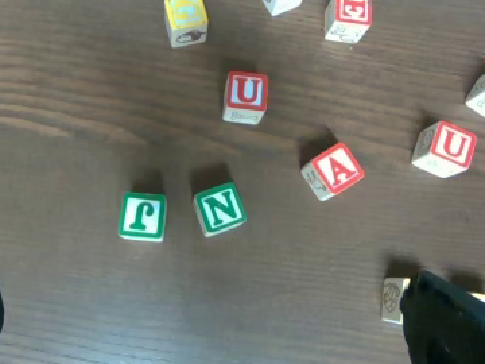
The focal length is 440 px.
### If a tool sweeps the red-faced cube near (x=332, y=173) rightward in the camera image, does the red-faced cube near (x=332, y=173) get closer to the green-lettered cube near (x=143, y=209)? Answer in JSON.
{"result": "no"}

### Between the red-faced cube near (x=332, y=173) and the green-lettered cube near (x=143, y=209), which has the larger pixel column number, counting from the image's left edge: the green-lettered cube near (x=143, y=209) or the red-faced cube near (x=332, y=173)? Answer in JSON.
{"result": "the red-faced cube"}

